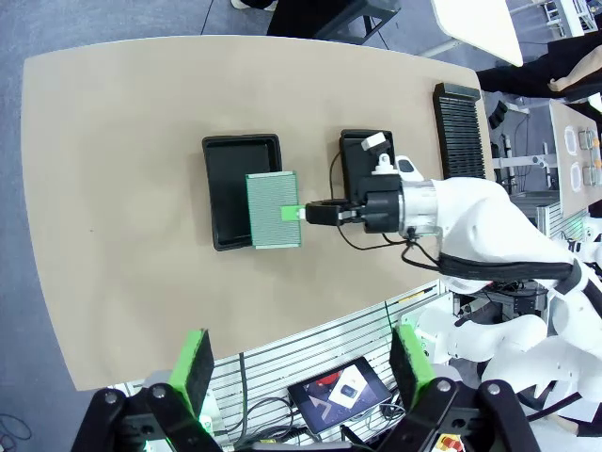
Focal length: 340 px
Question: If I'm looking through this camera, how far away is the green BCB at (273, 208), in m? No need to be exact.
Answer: 0.53 m or so.

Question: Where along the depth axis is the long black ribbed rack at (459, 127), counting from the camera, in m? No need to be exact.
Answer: Somewhere near 0.83 m.

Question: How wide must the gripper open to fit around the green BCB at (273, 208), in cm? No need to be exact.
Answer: About 8 cm.

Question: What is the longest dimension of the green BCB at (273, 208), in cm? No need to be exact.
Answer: Roughly 12 cm.

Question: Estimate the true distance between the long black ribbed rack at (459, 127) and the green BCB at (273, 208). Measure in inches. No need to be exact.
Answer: Best guess: 24 in.

